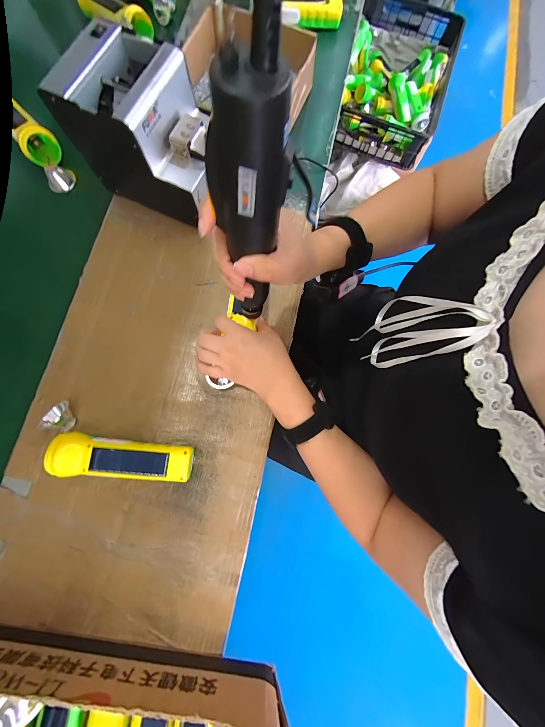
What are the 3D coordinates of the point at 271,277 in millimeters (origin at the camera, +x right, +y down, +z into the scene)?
(-1, -69, 212)

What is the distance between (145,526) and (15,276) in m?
0.925

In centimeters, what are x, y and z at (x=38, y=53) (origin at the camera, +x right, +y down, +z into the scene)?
(-63.7, -84.3, 72.1)

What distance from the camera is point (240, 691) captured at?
27.7cm

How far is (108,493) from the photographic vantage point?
35.3 cm

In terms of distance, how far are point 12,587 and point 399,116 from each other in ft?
4.890

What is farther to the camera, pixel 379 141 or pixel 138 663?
pixel 379 141

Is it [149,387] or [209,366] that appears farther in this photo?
[149,387]

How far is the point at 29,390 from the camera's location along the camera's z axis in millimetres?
898

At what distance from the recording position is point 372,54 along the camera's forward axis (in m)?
0.987

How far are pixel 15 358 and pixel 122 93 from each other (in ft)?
2.993

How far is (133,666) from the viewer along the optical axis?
0.288m

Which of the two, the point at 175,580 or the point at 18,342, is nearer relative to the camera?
the point at 175,580

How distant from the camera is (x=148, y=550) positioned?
34.3 centimetres

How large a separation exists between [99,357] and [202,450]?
8.29 inches

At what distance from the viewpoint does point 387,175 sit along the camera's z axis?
1.050 meters

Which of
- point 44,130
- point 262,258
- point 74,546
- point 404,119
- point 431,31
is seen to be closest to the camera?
point 262,258

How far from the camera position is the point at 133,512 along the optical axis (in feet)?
1.152

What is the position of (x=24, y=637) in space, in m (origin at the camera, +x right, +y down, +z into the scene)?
(-0.289, 0.319, 0.308)

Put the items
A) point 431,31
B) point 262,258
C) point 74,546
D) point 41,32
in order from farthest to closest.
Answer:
point 431,31, point 41,32, point 74,546, point 262,258

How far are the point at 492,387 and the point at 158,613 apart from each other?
43.6 centimetres

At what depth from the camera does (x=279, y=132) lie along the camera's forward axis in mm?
132

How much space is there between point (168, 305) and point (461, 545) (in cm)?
42.9
